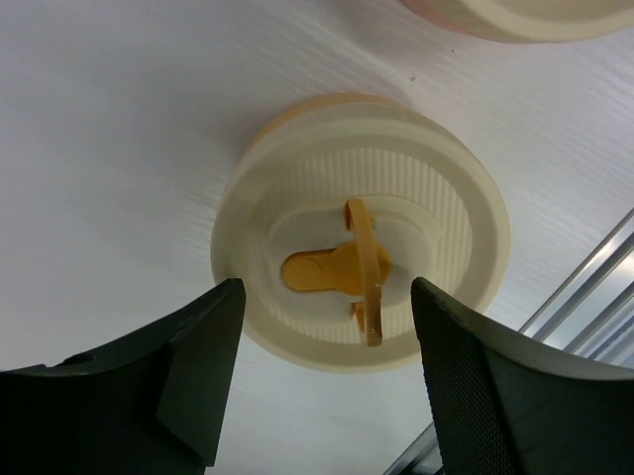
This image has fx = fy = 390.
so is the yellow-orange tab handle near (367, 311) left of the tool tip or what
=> no
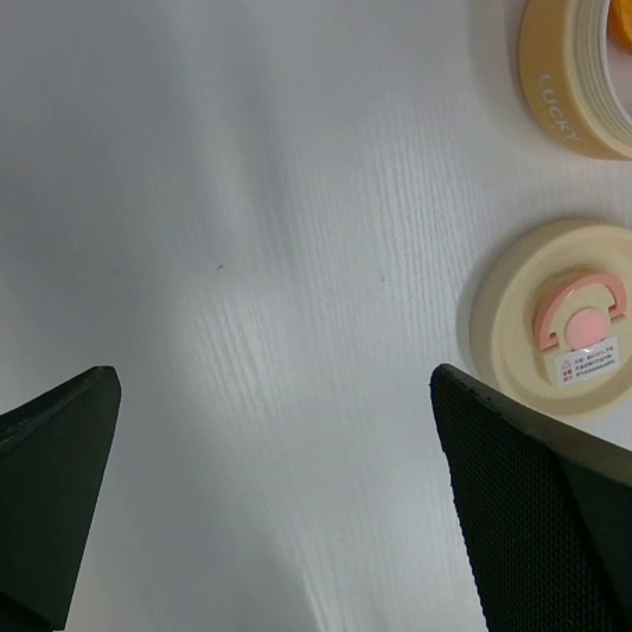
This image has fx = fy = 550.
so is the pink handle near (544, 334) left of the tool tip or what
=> no
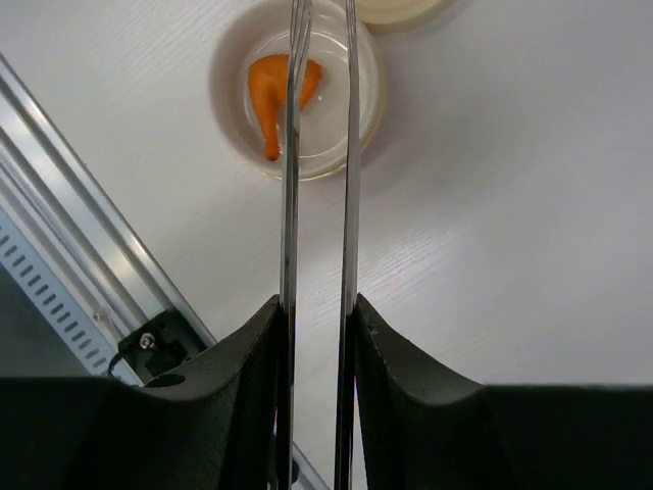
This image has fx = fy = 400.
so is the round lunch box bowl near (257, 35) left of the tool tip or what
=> yes
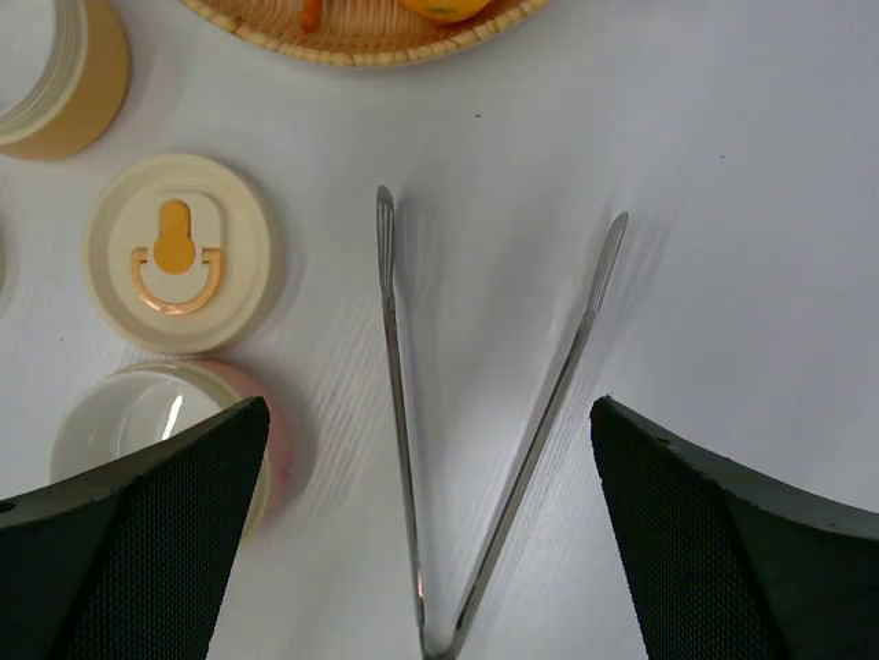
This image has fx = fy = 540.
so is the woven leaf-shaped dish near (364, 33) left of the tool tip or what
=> yes
